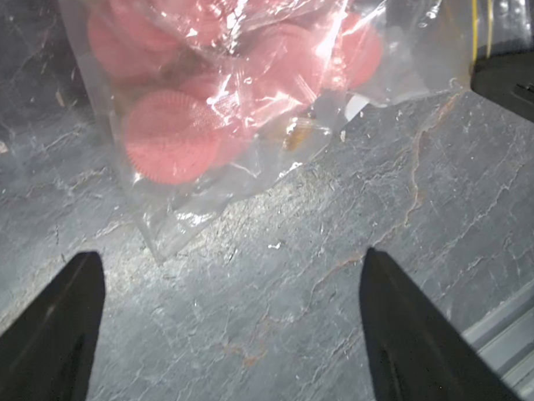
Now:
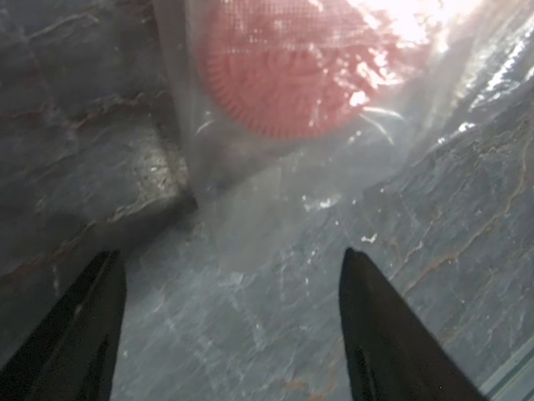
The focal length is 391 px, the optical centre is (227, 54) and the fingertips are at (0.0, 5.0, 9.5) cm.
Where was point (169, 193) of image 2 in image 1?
[127, 221]
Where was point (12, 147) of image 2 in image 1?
[41, 202]
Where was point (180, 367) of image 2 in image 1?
[146, 328]
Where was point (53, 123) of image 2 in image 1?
[60, 188]
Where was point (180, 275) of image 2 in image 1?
[139, 268]
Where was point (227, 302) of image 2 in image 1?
[172, 287]
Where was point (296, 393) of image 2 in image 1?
[232, 354]
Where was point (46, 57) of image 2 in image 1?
[54, 156]
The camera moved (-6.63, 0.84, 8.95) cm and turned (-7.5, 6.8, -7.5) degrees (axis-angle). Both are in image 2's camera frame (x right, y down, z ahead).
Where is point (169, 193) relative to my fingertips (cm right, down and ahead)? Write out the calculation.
Match in image 1: (127, 221)
Lens distortion: small
Without the rotation = (127, 221) rotated by (7.5, -6.8, 7.5) degrees = (64, 152)
Disparity in x = 64 - 169 = -105 px
Pixels from centre = 64 - 227 = -163 px
Depth = (focal length × move right - pixels from centre × move ahead) / disparity = (391 × (-6.63) - (-163) × 8.95) / (-105) = (-2592.33 - (-1458.85)) / (-105) = -1133.48 / (-105) = 10.8 cm
Right of the camera ≈ -1.6 cm
Down from the camera ≈ 3.6 cm
From the fingertips = (right, down, depth) - fingertips = (-1.6, 3.6, 10.8) - (0.0, 5.0, 9.5) = (-1.6, -1.4, 1.3) cm
If I closed now, would that point be between the fingertips? no
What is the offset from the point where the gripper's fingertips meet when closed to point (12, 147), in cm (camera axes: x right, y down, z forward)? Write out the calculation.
Match in image 1: (41, 202)
Lens distortion: small
Without the rotation = (41, 202) rotated by (7.5, -6.8, 7.5) degrees = (-27, 125)
Disparity in x = -27 - 12 = -39 px
Pixels from centre = -27 - 227 = -254 px
Depth = (focal length × move right - pixels from centre × move ahead) / disparity = (391 × (-6.63) - (-254) × 8.95) / (-39) = (-2592.33 - (-2273.3)) / (-39) = -319.03 / (-39) = 8.2 cm
Right of the camera ≈ -4.5 cm
Down from the camera ≈ 1.8 cm
From the fingertips = (right, down, depth) - fingertips = (-4.5, 1.8, 8.2) - (0.0, 5.0, 9.5) = (-4.5, -3.2, -1.3) cm
If I closed now, would that point be between the fingertips? no
